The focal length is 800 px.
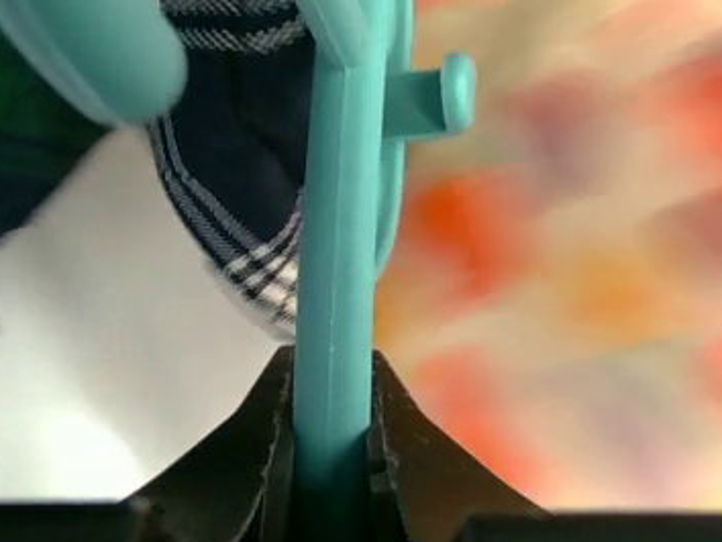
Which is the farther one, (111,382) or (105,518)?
(111,382)

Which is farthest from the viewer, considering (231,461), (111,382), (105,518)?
(111,382)

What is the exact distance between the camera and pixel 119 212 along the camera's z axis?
370 millimetres

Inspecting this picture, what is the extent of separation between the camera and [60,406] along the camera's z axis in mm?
344

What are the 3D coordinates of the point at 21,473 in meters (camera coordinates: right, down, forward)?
(-0.144, 0.086, 0.333)

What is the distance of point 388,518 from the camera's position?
7.9cm

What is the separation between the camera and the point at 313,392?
0.10 m

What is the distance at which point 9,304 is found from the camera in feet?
1.14

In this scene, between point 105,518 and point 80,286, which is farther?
point 80,286

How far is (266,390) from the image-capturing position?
120mm

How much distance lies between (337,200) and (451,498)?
0.137 feet

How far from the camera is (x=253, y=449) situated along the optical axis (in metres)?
0.10

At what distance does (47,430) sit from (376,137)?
0.28 meters

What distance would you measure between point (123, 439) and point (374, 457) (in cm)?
28.0

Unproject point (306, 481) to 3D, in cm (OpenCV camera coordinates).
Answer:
(-0.7, 2.6, 9.9)

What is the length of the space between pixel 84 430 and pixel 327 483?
27.6 cm

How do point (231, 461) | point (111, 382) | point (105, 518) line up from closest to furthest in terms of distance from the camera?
1. point (105, 518)
2. point (231, 461)
3. point (111, 382)

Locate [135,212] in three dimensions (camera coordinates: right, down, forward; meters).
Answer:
(-0.106, -0.027, 0.373)

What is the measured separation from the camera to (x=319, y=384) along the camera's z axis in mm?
101

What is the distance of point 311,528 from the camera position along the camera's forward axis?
0.10 metres

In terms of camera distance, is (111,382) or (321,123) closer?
(321,123)
